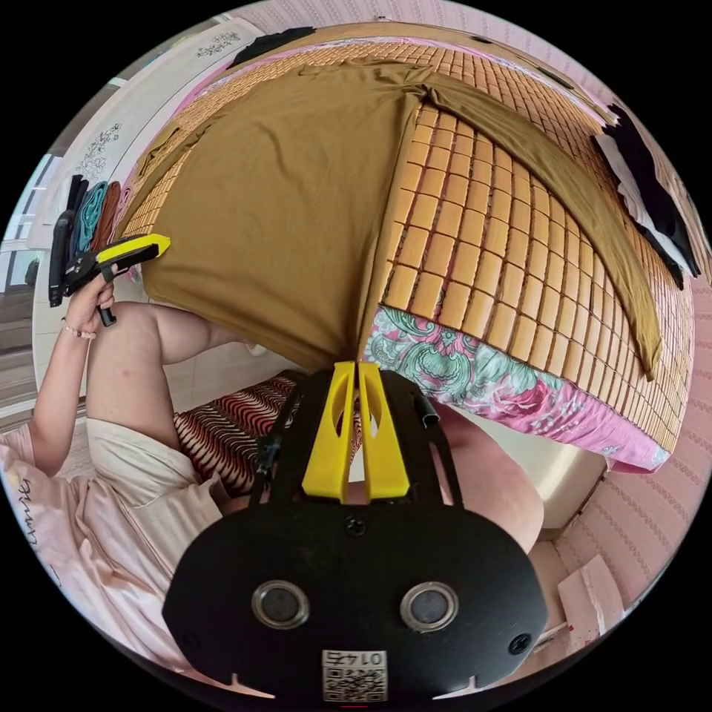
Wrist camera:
**Question:** Estimate the true distance between point 403,338 and point 289,492.
**Answer:** roughly 169 mm

**Question:** So how far is point 486,292 from point 410,244?
**Answer:** roughly 86 mm

**Question:** is point 521,366 closer than 100 mm to the camera
Return a boolean.
**Answer:** false

**Question:** I need to know: is point 289,492 over 80 mm from the camera? Return a boolean.
**Answer:** false

**Question:** How far into the scene is point 410,244, counting from the camera?
**Answer:** roughly 178 mm

**Question:** How far off is point 494,251 from whoever took this picture?
**Answer:** roughly 162 mm

**Question:** Measure point 521,366 to point 494,251, straight line.
**Answer:** roughly 117 mm

**Question:** What depth does the camera see point 486,292 at?
**Answer:** roughly 169 mm

